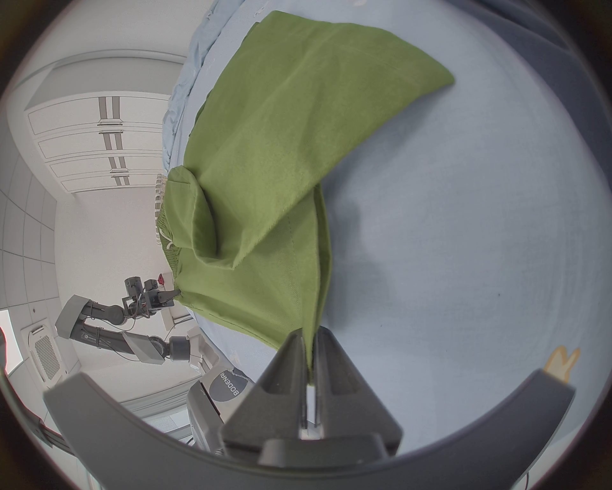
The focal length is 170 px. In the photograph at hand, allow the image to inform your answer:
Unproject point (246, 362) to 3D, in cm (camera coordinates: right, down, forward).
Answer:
(-8.4, 16.5, 19.6)

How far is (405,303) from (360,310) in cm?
2.3

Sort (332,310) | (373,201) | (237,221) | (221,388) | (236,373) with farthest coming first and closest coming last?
(236,373) → (221,388) → (237,221) → (332,310) → (373,201)

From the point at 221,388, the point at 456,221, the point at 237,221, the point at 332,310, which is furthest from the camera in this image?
the point at 221,388

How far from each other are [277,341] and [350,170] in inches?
4.92

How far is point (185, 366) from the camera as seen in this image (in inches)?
76.25

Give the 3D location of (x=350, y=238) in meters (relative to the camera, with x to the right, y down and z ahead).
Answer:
(0.021, -0.003, 0.076)

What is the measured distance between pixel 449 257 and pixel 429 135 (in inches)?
1.81

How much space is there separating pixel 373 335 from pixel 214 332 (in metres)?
0.341

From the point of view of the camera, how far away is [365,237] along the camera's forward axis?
0.230 ft

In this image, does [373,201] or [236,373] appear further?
[236,373]

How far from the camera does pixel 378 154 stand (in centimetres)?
6.0

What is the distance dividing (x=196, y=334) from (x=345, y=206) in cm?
58.6

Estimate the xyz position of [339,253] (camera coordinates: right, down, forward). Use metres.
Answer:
(0.016, 0.004, 0.081)

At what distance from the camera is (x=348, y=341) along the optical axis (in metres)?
0.082

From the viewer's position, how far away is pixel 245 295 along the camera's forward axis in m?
0.133

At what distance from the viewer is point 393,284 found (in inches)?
2.49

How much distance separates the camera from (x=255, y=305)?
0.126m

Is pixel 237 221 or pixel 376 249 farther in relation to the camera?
pixel 237 221

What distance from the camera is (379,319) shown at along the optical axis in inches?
2.69

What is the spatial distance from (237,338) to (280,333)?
12.8 cm

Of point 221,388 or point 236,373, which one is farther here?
point 236,373

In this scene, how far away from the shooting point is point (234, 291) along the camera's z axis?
0.468 ft
